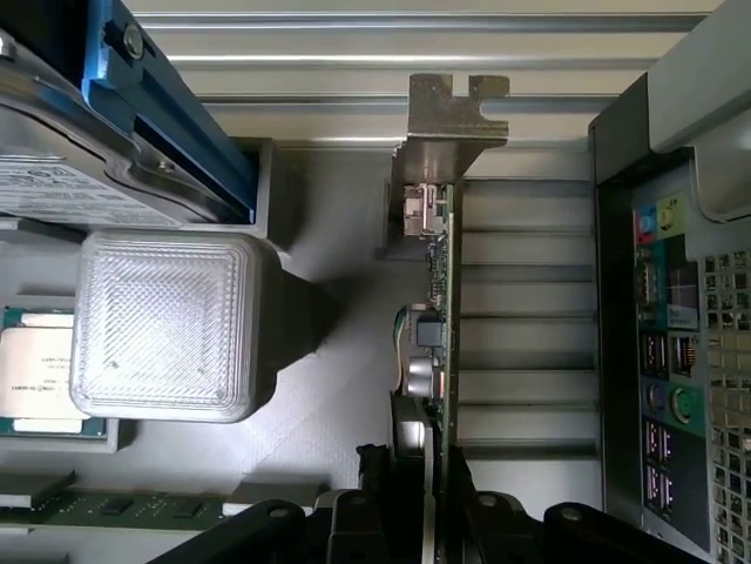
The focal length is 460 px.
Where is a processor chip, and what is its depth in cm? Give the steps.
Pixel: (35, 353)
Opposite edges: (44, 327), (44, 418)
Size in pixels = 418 − 327 = 91 px
Physical size ≈ 3.8 cm
Distance = focal length × physical size / size in pixels = 460 × 3.8 / 91 = 19.2 cm
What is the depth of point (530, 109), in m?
0.217
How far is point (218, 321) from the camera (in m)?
0.065
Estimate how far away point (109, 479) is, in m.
0.202
